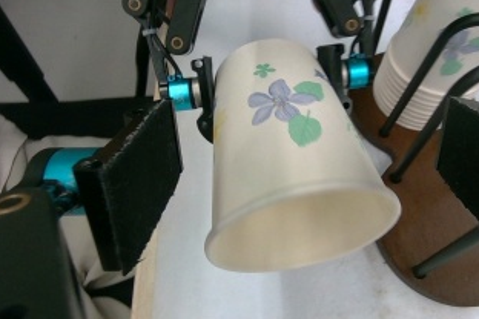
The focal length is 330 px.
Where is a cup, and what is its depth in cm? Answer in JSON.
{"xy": [278, 131], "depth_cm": 10.3}
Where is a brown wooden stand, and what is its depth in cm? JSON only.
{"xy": [475, 281], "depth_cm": 20.3}
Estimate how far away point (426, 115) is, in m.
0.24
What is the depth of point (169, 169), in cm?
9.6
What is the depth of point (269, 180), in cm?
9.2
